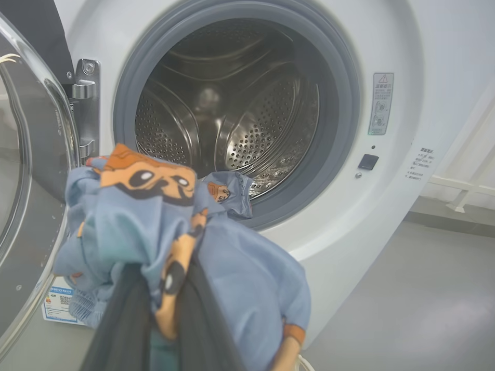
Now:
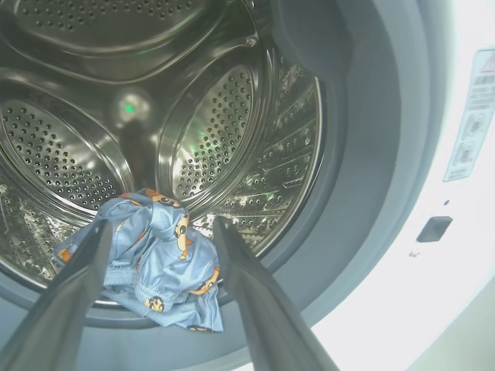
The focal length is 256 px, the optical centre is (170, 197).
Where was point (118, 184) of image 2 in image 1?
[189, 150]
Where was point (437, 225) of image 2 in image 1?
[370, 160]
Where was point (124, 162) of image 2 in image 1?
[195, 135]
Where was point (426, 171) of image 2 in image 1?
[357, 127]
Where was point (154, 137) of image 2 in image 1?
[218, 120]
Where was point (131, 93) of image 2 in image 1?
[209, 88]
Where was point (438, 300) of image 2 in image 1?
[374, 209]
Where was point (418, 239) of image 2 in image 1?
[358, 166]
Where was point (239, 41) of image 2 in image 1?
[288, 59]
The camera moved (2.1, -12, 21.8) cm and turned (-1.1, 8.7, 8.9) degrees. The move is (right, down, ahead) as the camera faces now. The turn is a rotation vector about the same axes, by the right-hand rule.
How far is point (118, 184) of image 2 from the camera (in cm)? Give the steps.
Match in image 1: (189, 150)
Lens distortion: small
Without the rotation = (189, 150) rotated by (1.1, -8.7, -8.9) degrees = (142, 145)
Disparity in y = 145 - 184 = -39 px
Pixels from centre = 145 - 197 = -52 px
Depth = (focal length × move down - pixels from centre × move ahead) / disparity = (256 × (-12) - (-52) × 21.8) / (-39) = (-3072 - (-1133.6)) / (-39) = -1938.4 / (-39) = 49.7 cm
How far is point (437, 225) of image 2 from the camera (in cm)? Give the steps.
Match in image 1: (370, 160)
Lens distortion: too large to triangulate
Estimated depth ≈ 17.9 cm
